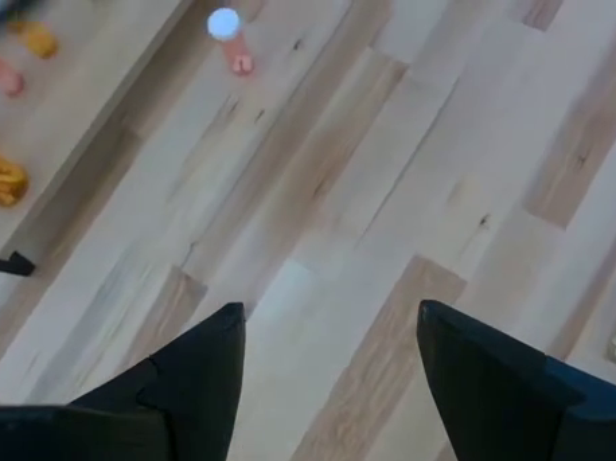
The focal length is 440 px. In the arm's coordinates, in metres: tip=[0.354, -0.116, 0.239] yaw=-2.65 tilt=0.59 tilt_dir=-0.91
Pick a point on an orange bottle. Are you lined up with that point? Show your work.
Orange bottle: at (225, 24)
Spot straight below the gripper: (340, 342)
Gap right in the picture ~ -0.086 m
Gap up in the picture ~ 0.252 m
Picture right, in the arm's axes = (cos(yaw), sin(yaw)) = (cos(-2.65), sin(-2.65)) = (-0.882, -0.472)
Picture up, in the arm's axes = (-sin(yaw), cos(yaw)) = (0.472, -0.882)
Move = gap right * picture right + gap up * picture up = -0.086 * (-0.882, -0.472) + 0.252 * (0.472, -0.882) = (0.195, -0.182) m
Goal = tip + move = (0.354, -0.116) + (0.195, -0.182) = (0.549, -0.298) m
Distance to move = sqrt(0.195**2 + (-0.182)**2) = 0.267 m
Lined up (within 0.02 m)? 0.267 >= 0.02, so no
